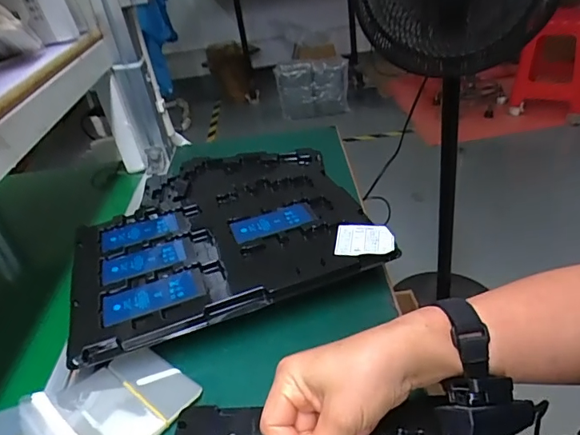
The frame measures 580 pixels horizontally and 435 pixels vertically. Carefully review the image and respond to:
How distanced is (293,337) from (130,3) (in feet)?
1.674

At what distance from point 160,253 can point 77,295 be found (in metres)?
0.094

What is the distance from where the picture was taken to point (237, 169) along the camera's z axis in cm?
68.9

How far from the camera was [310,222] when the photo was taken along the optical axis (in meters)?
0.525

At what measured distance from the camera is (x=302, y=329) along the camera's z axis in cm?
45.1

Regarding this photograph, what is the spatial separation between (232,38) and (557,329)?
2757 mm

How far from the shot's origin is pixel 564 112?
248.3 cm

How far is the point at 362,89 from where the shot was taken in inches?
106.92

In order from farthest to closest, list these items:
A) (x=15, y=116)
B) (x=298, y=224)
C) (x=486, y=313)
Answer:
(x=298, y=224) > (x=15, y=116) > (x=486, y=313)

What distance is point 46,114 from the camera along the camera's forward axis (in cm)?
47.9

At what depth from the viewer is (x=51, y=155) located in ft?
2.552

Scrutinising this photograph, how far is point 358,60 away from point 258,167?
89.67 inches

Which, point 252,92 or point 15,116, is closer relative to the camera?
point 15,116

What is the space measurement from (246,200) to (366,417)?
359 millimetres

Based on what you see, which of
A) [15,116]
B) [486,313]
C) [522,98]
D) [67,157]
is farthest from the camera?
[522,98]

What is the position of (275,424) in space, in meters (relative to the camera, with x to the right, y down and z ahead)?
(-0.010, 0.142, 0.312)

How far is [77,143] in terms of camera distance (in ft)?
2.546

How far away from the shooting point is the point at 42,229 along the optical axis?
80.8cm

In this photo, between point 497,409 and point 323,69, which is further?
point 323,69

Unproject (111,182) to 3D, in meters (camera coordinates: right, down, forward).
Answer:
(-0.318, -0.062, 0.813)

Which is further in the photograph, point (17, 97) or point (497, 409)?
point (17, 97)

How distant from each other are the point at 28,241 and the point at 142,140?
319 millimetres

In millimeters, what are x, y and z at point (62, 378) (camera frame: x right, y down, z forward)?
(-204, 144, 407)
